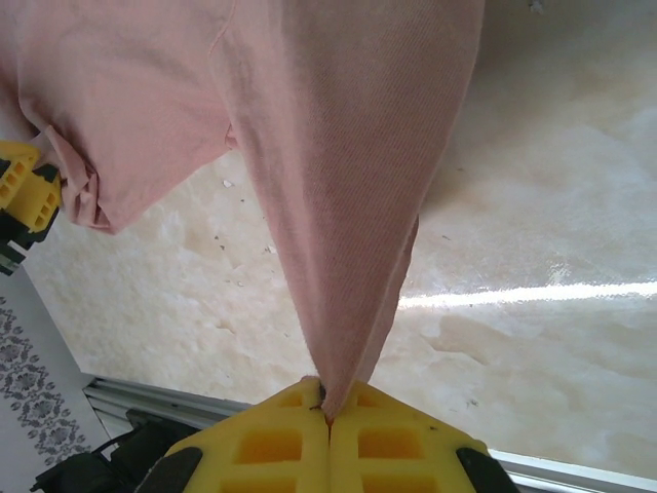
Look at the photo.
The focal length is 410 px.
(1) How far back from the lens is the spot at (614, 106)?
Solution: 138mm
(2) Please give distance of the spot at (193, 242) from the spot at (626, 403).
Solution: 298mm
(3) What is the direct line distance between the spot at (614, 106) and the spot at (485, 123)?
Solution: 44mm
